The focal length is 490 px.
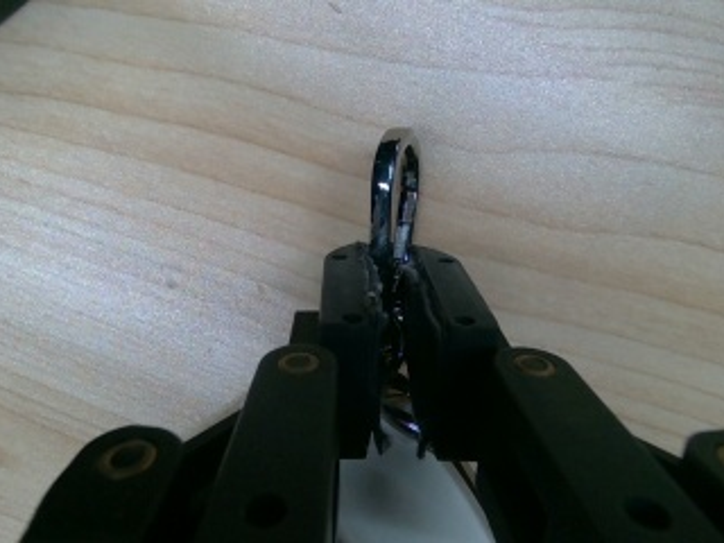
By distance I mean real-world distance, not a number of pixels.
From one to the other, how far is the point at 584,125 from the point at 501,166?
20mm

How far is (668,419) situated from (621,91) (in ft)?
0.25

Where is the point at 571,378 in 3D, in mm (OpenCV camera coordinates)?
(29, 15, 69)

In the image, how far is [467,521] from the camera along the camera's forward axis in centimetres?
10.1

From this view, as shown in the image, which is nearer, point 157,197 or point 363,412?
point 363,412

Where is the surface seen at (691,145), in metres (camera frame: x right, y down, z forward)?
(0.072, -0.027, 0.109)

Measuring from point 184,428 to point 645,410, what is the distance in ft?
0.36

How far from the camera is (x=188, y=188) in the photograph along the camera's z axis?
10.7cm

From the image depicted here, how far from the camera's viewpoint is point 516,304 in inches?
4.43

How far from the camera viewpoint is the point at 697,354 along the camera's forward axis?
0.12 m

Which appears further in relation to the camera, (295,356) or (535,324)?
(535,324)

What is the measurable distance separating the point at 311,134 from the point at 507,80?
0.04 meters

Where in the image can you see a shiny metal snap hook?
[397,179]

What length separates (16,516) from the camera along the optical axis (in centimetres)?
11.7

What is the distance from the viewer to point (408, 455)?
3.76 inches

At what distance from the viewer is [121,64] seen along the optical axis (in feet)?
0.34

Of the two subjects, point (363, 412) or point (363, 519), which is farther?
point (363, 519)

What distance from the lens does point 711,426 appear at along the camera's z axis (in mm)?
119
